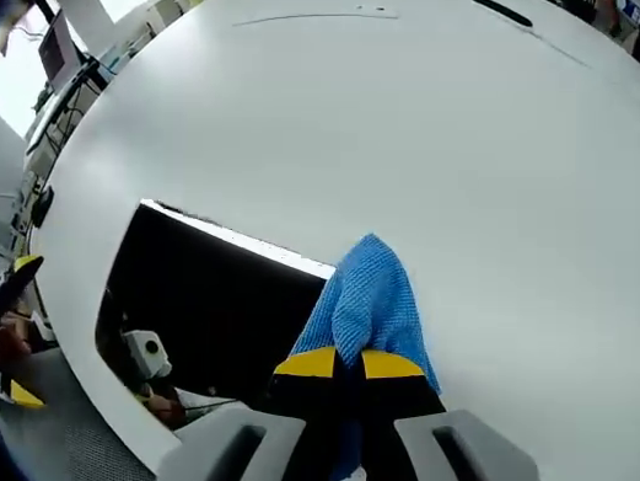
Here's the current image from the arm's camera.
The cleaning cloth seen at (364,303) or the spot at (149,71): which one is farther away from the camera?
The spot at (149,71).
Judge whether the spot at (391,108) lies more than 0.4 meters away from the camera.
No.
